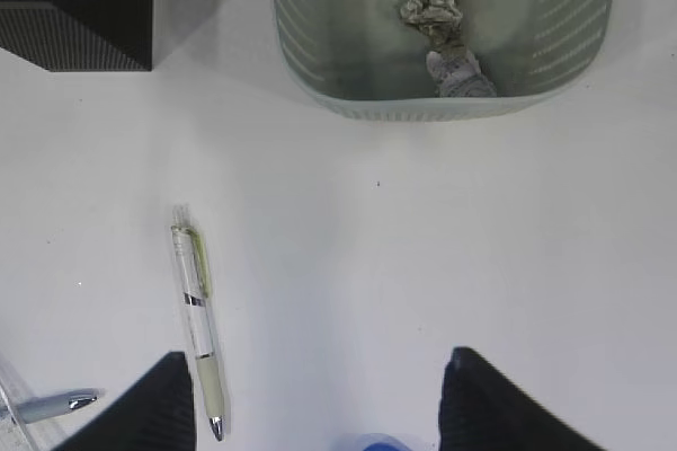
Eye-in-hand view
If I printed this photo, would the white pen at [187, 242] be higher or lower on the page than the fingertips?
Higher.
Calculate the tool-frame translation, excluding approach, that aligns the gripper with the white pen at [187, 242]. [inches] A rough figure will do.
3in to the left, then 3in down.
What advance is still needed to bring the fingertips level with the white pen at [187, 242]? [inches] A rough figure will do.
Around 9in.
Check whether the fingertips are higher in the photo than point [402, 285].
No.
